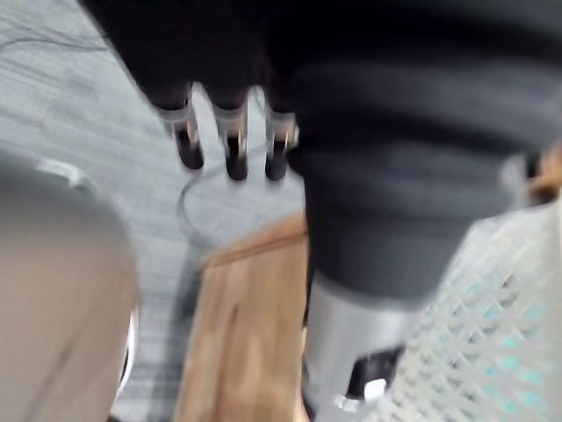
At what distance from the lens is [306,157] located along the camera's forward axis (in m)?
0.07

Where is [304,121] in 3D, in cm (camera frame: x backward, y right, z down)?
(-6.2, 0.4, -2.3)

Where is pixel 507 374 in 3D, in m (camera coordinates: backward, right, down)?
(-0.119, 0.100, 0.070)

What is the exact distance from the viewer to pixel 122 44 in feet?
0.21

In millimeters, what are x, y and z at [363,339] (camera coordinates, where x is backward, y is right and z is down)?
(-74, 21, 33)

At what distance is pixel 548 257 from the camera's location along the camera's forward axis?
0.12 meters

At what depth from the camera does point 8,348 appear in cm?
12.2

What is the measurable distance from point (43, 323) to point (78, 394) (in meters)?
0.05

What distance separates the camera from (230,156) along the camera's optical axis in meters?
0.15

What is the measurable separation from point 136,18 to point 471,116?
0.229ft

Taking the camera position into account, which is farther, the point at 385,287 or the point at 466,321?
the point at 466,321

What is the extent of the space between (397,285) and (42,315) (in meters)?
0.17

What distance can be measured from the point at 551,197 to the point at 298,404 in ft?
0.71

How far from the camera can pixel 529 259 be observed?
0.13 m

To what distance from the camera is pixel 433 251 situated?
0.06 meters

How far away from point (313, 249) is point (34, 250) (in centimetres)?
16.9

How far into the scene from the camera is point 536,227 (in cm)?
13.4

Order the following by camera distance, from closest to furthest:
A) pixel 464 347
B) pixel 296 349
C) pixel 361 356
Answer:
pixel 361 356 → pixel 464 347 → pixel 296 349

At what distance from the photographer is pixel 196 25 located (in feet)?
0.19

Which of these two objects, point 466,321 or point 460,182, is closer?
point 460,182

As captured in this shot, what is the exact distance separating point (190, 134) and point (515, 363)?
0.18m

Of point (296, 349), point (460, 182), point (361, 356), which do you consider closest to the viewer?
point (460, 182)

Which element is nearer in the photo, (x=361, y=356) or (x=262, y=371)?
(x=361, y=356)
